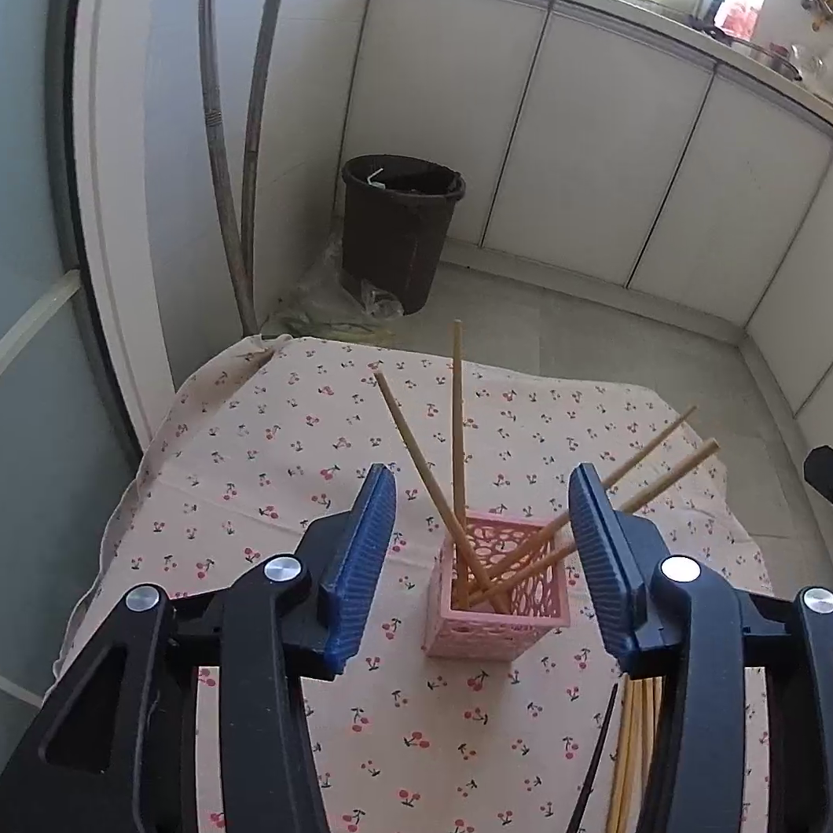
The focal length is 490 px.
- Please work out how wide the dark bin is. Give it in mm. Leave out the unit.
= 219
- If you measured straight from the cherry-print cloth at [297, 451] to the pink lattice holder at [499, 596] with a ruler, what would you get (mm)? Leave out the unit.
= 231
